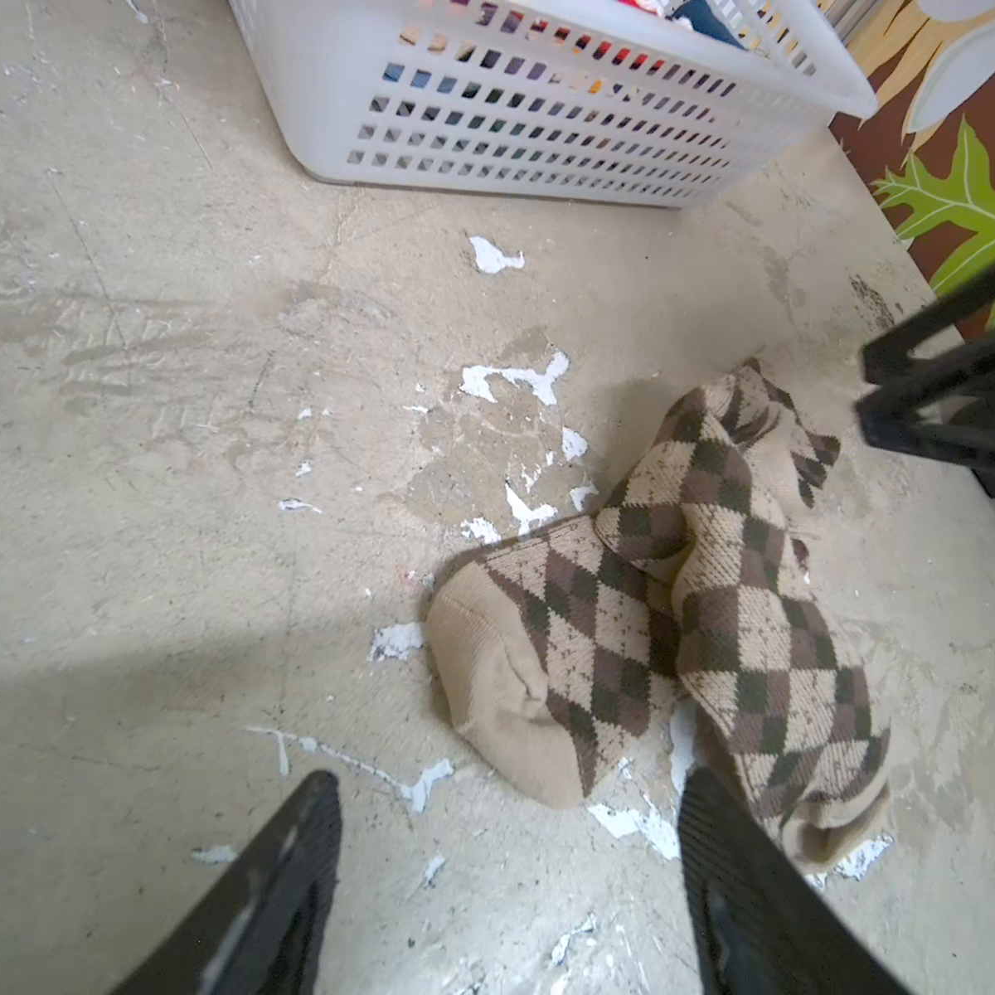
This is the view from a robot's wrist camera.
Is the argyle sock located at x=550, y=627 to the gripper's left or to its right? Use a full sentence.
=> With respect to the fingers, the argyle sock located at x=550, y=627 is located on the right.
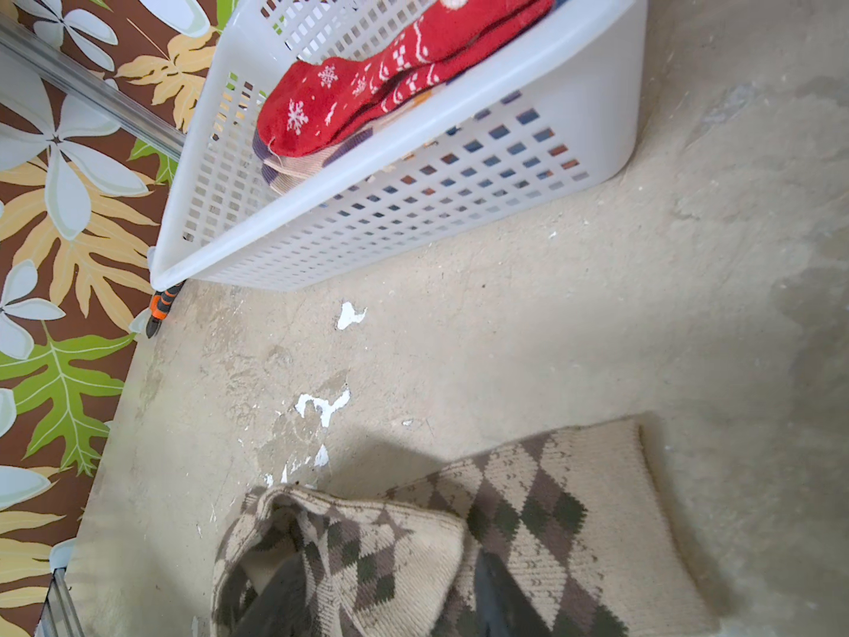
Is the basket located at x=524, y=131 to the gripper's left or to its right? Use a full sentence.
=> With respect to the fingers, the basket located at x=524, y=131 is located on the right.
